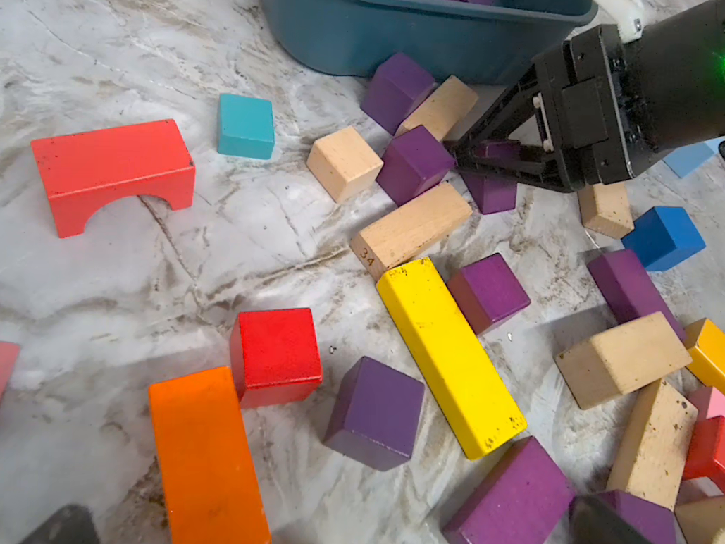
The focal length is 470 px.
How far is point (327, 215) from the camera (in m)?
0.25
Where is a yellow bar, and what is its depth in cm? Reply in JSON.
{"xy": [462, 376], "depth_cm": 21.6}
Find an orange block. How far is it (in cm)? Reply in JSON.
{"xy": [213, 499], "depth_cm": 15.2}
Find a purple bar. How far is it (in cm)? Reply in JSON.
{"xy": [499, 529], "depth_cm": 19.0}
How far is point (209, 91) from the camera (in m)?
0.27
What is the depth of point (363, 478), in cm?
19.7
